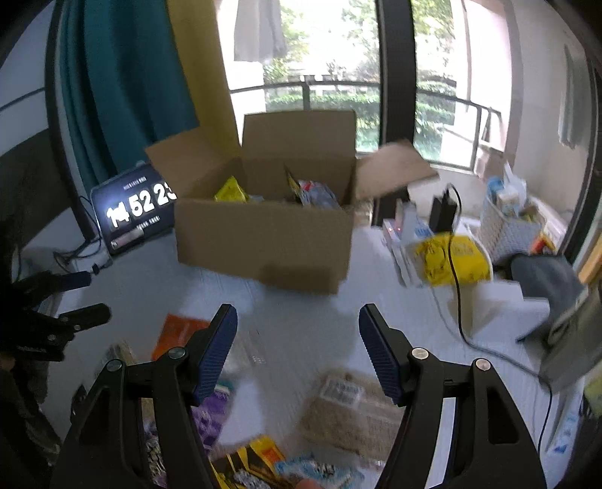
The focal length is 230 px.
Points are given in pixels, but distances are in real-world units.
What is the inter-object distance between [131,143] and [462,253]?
2.365 ft

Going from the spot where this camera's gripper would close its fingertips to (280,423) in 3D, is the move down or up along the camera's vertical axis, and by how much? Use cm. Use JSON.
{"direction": "down", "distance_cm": 15.1}

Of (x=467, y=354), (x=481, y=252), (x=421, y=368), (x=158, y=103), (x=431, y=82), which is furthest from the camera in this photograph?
(x=431, y=82)

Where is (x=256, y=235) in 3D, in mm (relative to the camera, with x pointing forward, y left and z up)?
(311, 56, 14)

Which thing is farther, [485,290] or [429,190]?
[429,190]

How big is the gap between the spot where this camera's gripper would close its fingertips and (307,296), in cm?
21.4

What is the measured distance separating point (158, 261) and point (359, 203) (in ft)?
1.287

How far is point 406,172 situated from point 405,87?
0.240 metres

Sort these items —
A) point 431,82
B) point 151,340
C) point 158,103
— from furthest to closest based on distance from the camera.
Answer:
point 431,82
point 158,103
point 151,340

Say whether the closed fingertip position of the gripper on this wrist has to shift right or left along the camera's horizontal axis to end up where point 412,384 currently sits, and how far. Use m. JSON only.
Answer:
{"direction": "right", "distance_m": 0.040}

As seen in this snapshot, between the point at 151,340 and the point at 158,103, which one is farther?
the point at 158,103

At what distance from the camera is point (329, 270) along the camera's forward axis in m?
0.314

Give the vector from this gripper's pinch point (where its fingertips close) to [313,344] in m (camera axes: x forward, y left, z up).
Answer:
(0.144, -0.019, -0.088)

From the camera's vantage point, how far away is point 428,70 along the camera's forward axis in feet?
4.116

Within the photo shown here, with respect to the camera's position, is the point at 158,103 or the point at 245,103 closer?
the point at 158,103

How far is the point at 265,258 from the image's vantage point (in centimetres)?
32.2

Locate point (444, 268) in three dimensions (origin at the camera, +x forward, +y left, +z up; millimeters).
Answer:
(270, -201, -30)

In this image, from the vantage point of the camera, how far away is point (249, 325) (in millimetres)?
299

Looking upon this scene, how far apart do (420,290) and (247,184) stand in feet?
1.485

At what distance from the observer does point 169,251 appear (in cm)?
43.5

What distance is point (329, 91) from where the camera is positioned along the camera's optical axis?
1.552 meters

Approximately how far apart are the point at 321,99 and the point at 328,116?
145.3 centimetres

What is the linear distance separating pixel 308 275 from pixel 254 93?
1.898 m

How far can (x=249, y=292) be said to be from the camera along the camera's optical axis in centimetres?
35.0

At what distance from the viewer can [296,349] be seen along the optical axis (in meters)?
0.268

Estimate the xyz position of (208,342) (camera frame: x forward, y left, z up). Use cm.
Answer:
(8.4, 3.7, -4.0)

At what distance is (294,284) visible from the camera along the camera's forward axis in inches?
13.00
